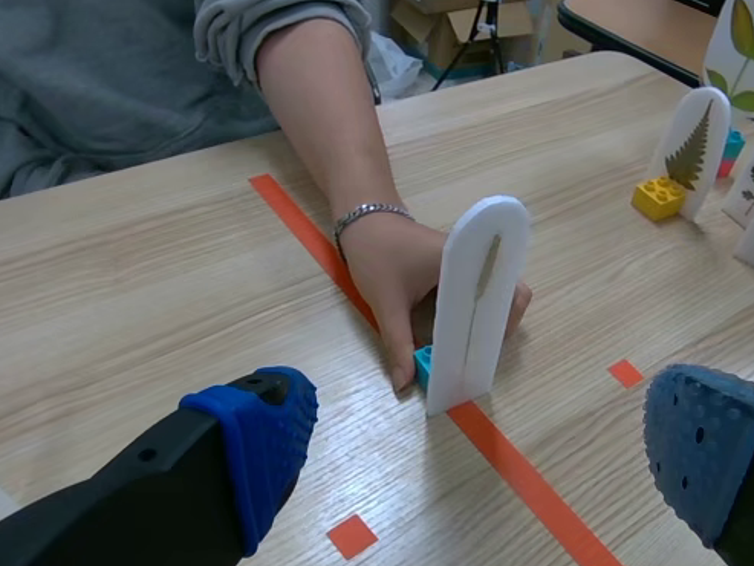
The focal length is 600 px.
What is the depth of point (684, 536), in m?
0.34
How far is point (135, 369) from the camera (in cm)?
37.9
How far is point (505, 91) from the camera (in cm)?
67.5
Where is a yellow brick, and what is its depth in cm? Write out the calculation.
Location: (661, 196)
Edges: (643, 182), (675, 214)
Apparent size = sqrt((675 - 643)^2 + (214 - 182)^2) = 45 px
Physical size ≈ 4.0 cm
Distance from the camera = focal length * physical size / apparent size = 600 * 4.0 / 45 = 53.3 cm
